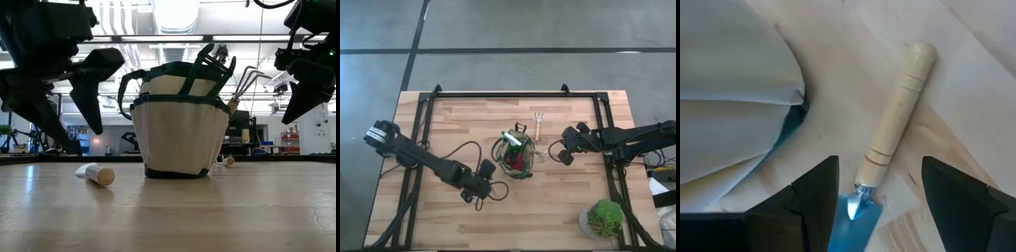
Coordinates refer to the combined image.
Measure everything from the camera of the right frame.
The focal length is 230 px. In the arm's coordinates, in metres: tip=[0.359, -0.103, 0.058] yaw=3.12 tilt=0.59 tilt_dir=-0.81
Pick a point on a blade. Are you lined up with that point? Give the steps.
Blade: pixel (857, 212)
Where the gripper would land: (906, 158)
Gap right in the picture ≈ -0.031 m
Gap up in the picture ≈ -0.036 m
Picture right, in the arm's axes = (cos(yaw), sin(yaw)) = (cos(3.12), sin(3.12)) = (-1.000, 0.022)
Picture up, in the arm's axes = (-sin(yaw), cos(yaw)) = (-0.022, -1.000)
Move = gap right × picture right + gap up × picture up = -0.031 × (-1.000, 0.022) + (-0.036) × (-0.022, -1.000) = (0.032, 0.035) m
Target = tip + move = (0.359, -0.103) + (0.032, 0.035) = (0.391, -0.068) m
Length of the move = √(0.032² + 0.035²) = 0.047 m
Lined up (within 0.02 m)? 0.047 ≥ 0.02, so no
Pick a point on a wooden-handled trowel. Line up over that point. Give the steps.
Wooden-handled trowel: pixel (895, 116)
Where the gripper would land: (906, 158)
Gap right in the picture ≈ -0.002 m
Gap up in the picture ≈ 0.026 m
Picture right, in the arm's axes = (cos(yaw), sin(yaw)) = (cos(3.12), sin(3.12)) = (-1.000, 0.022)
Picture up, in the arm's axes = (-sin(yaw), cos(yaw)) = (-0.022, -1.000)
Move = gap right × picture right + gap up × picture up = -0.002 × (-1.000, 0.022) + 0.026 × (-0.022, -1.000) = (0.001, -0.026) m
Target = tip + move = (0.359, -0.103) + (0.001, -0.026) = (0.360, -0.129) m
Length of the move = √(0.001² + (-0.026)²) = 0.026 m
Already lined up (within 0.02 m)? 0.026 ≥ 0.02, so no
